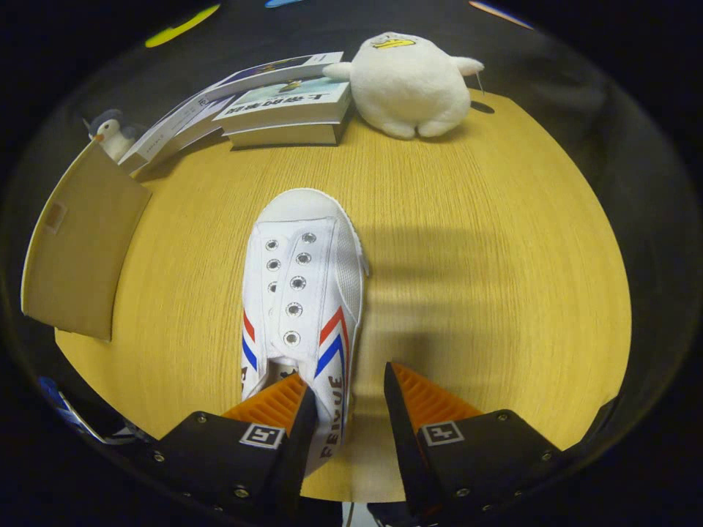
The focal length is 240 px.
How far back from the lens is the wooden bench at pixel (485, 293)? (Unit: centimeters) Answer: It's roughly 18.3 cm from the lens.
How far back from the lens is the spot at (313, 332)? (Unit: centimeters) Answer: It's roughly 12.2 cm from the lens.
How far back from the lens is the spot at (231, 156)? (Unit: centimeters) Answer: It's roughly 28.7 cm from the lens.
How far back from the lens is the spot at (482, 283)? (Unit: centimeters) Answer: It's roughly 18.7 cm from the lens.
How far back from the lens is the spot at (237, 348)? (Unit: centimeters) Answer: It's roughly 17.6 cm from the lens.
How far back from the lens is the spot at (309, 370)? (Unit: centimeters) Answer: It's roughly 11.3 cm from the lens.
